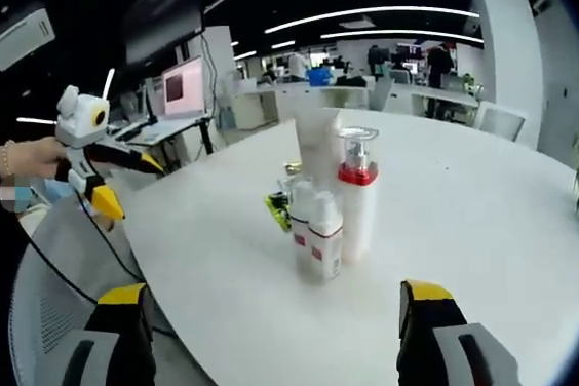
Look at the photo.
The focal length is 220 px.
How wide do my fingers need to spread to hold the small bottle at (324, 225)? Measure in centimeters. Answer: 3.4 cm
